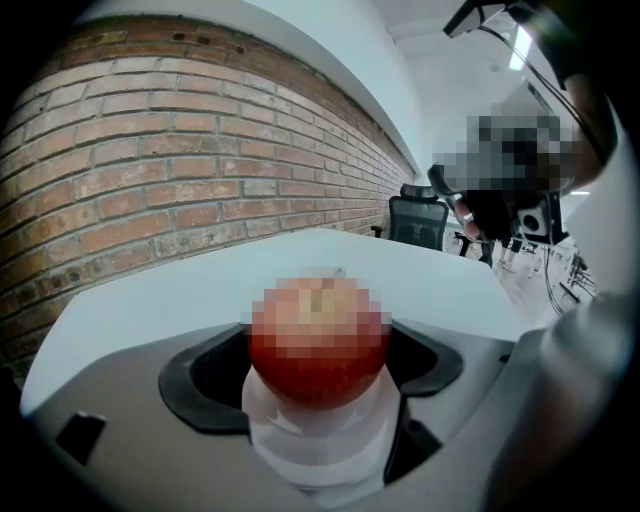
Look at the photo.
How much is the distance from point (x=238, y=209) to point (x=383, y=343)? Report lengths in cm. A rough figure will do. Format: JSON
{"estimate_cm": 43}

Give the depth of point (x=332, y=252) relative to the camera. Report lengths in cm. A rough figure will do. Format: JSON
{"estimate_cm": 35}

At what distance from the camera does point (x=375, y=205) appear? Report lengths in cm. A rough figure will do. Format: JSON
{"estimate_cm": 109}

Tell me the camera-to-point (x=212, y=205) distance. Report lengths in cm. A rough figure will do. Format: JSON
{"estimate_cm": 32}

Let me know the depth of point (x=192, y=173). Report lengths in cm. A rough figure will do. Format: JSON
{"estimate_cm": 26}

